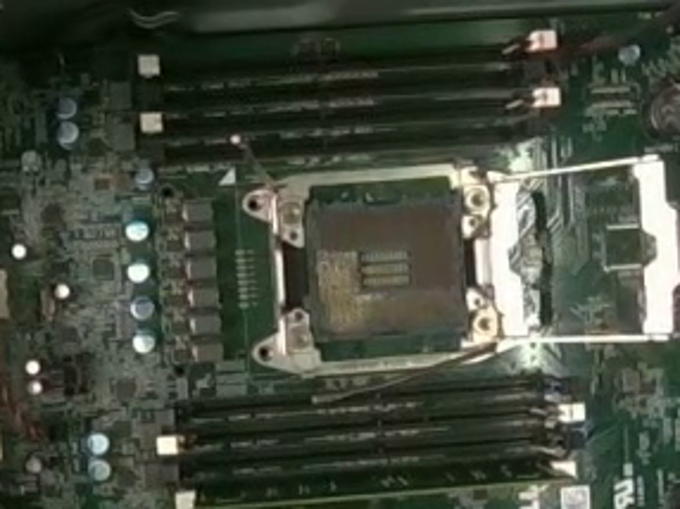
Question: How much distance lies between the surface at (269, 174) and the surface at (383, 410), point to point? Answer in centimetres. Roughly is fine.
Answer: 10

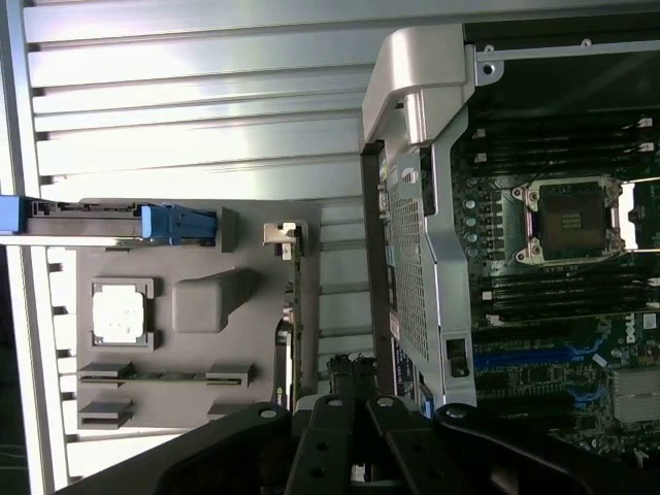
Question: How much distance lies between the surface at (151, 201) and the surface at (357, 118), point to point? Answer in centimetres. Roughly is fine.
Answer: 20

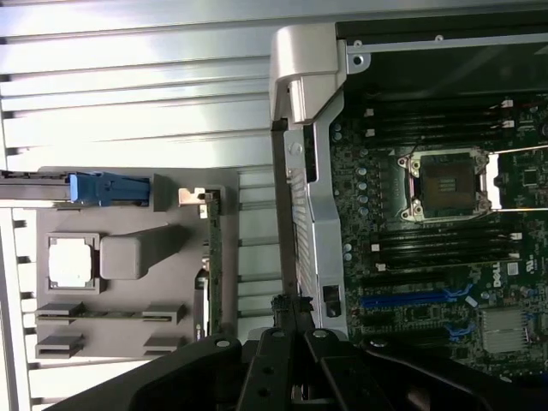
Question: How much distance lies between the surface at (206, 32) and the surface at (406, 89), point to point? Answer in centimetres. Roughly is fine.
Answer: 22

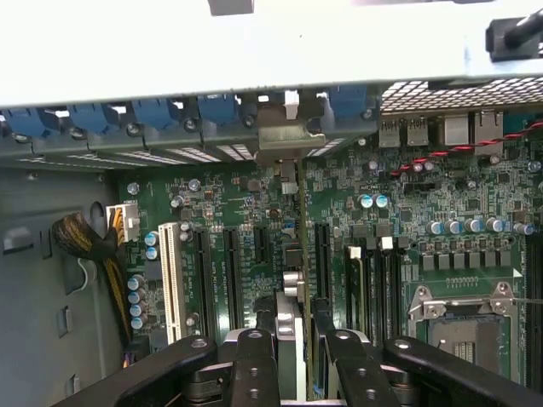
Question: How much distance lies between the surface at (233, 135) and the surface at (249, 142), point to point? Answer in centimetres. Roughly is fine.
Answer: 1

